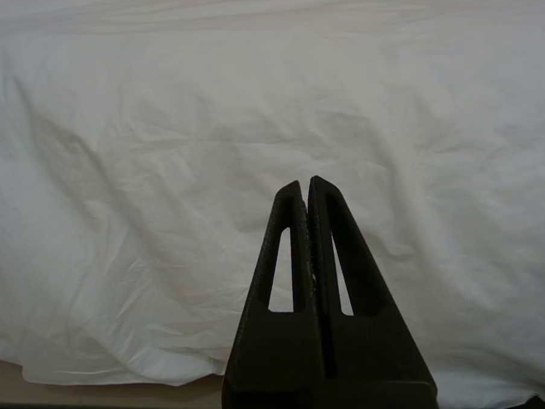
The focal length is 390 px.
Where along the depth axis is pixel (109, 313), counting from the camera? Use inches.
I'd estimate 19 in.
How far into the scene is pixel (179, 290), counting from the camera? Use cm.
45 cm.
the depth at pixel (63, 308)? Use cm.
I'd say 47 cm.
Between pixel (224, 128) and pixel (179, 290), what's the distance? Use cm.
About 19 cm, straight-line.
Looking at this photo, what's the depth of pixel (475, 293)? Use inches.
Maybe 16 in.
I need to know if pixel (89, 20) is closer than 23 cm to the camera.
nope
